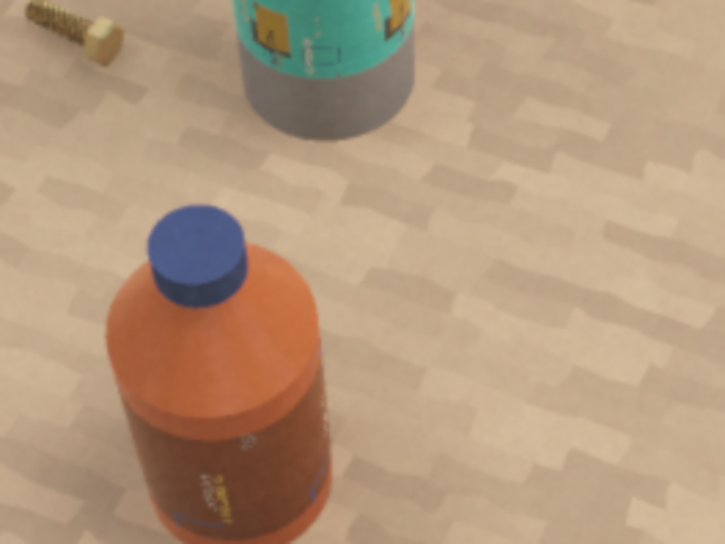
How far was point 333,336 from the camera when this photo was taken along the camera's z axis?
67.2 cm

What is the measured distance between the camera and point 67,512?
631mm

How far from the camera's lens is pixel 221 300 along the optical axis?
51.8 centimetres

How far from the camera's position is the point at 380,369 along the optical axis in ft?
2.17

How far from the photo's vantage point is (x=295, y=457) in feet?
1.89
